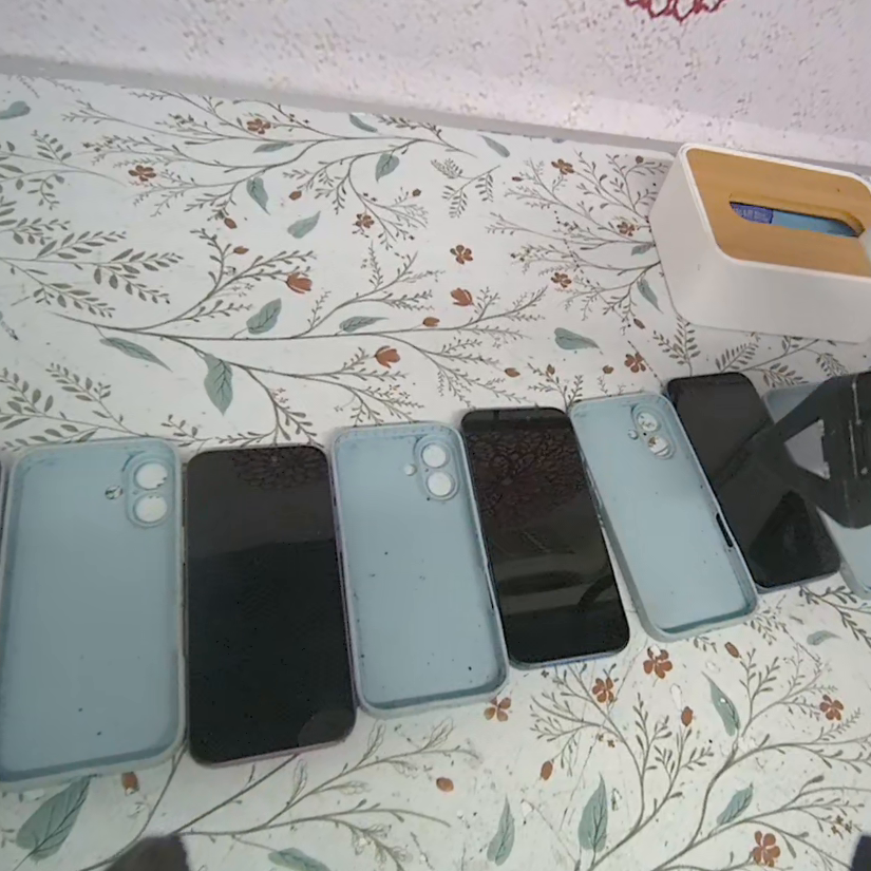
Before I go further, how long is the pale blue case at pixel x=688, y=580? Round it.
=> 15 centimetres
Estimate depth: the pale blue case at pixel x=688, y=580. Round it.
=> 41 centimetres
